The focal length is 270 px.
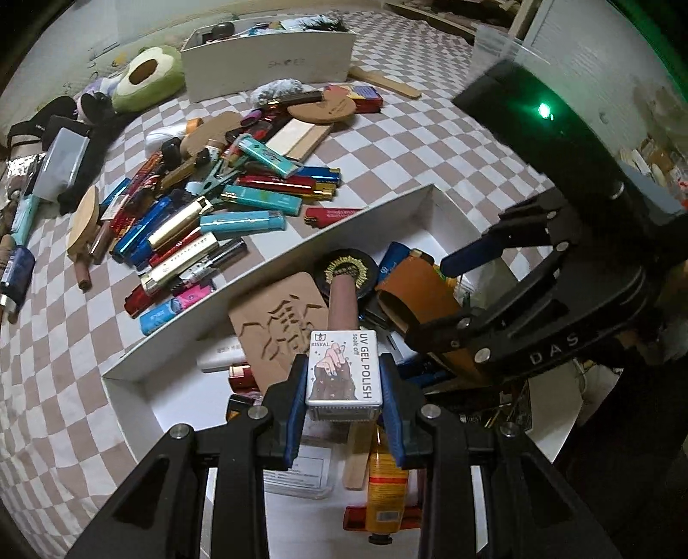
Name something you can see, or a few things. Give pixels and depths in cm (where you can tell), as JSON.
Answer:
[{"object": "UV gel polish bottle", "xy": [344, 370], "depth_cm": 10.7}, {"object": "white box", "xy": [277, 261], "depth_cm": 16.8}, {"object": "avocado plush", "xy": [146, 78]}]

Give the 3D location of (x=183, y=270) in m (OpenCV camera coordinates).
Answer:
(-0.137, -0.021, 0.200)

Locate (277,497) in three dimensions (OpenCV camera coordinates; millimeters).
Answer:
(-47, 148, 148)

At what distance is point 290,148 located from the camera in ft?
0.88

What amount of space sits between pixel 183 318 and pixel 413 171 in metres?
0.29

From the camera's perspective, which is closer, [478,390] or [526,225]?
[526,225]

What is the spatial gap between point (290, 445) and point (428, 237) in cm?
23.0

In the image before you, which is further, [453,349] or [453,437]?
[453,349]

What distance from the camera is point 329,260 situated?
0.20m

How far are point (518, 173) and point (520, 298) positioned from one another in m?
0.36

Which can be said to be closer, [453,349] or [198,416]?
[453,349]

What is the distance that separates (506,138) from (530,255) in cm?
25.8

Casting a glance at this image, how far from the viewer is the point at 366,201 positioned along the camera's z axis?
26.0 cm

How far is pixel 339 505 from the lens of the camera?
0.15 metres

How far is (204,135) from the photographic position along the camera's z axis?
0.24 m

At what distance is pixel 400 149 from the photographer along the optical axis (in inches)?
11.94

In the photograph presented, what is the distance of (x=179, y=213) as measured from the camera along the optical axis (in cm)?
21.0

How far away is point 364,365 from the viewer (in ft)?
0.35
